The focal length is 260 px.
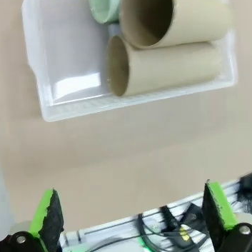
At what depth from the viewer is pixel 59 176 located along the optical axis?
0.381m

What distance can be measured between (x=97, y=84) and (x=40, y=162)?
14.4cm

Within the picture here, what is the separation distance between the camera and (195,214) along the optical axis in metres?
0.633

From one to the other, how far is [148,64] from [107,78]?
9.2 cm

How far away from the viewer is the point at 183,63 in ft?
1.090

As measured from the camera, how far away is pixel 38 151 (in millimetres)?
366

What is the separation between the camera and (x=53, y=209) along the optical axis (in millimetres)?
126

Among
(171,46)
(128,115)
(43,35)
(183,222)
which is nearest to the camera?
(171,46)

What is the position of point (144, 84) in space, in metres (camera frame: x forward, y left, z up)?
(0.319, -0.023, 0.051)

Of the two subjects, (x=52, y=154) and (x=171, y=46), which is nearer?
(x=171, y=46)

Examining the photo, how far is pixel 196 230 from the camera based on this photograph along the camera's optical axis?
2.083 ft

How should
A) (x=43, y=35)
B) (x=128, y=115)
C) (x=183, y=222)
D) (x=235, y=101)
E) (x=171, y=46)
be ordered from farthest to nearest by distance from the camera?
(x=183, y=222)
(x=235, y=101)
(x=128, y=115)
(x=43, y=35)
(x=171, y=46)

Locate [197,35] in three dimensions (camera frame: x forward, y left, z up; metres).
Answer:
(0.296, -0.088, 0.110)

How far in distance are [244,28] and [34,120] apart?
0.424 m

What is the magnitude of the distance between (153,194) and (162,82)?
206mm

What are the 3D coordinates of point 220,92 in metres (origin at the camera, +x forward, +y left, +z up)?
(0.454, -0.174, 0.061)

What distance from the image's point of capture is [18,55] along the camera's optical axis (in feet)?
1.112

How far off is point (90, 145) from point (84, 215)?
0.390 ft

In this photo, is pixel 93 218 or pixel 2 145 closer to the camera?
pixel 2 145

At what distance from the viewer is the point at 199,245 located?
626 millimetres

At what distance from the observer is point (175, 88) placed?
1.223 ft

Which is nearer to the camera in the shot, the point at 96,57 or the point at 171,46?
the point at 171,46

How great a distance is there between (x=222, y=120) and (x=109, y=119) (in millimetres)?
218
